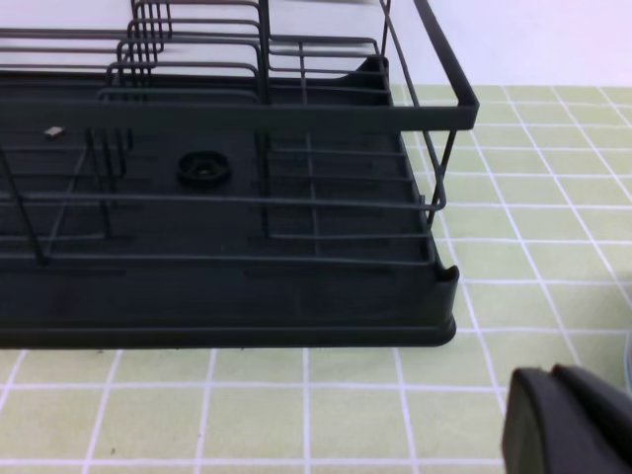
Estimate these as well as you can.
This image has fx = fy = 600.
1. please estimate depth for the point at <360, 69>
53.9 centimetres or so.
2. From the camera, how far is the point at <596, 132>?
Approximately 52.3 centimetres.
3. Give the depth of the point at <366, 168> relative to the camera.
About 43.7 centimetres.
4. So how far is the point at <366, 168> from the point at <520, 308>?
Just about 15.1 centimetres.
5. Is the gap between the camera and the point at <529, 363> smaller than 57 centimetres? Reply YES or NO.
YES
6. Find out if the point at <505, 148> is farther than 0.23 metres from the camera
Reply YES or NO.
YES
